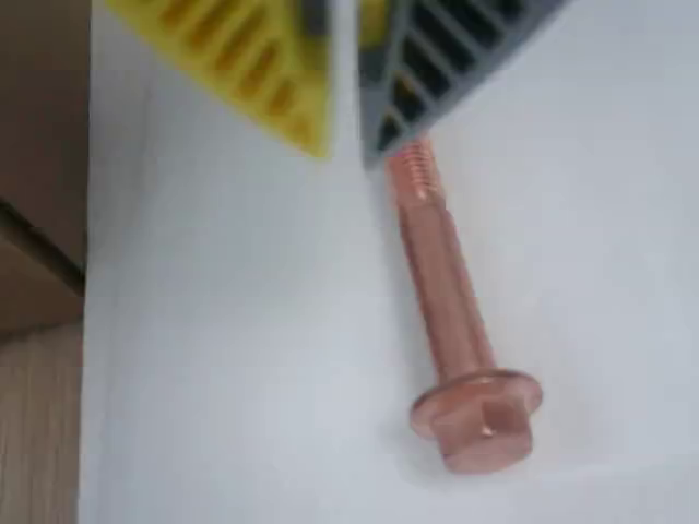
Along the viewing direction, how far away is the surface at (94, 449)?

~17.4 centimetres

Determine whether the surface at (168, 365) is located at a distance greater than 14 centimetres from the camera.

Yes

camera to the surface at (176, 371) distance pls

~17.9 centimetres

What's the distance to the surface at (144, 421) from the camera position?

~17.6 centimetres

